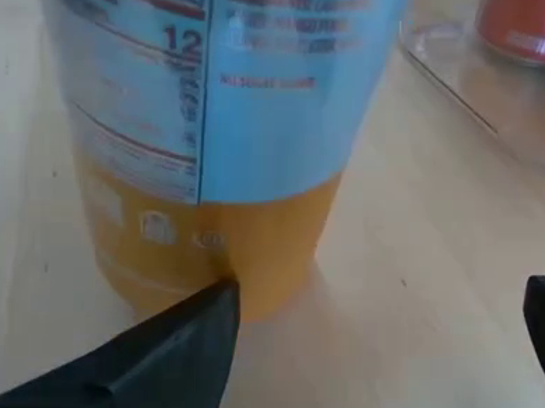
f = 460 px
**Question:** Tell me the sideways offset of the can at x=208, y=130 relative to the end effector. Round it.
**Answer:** 0.03 meters left

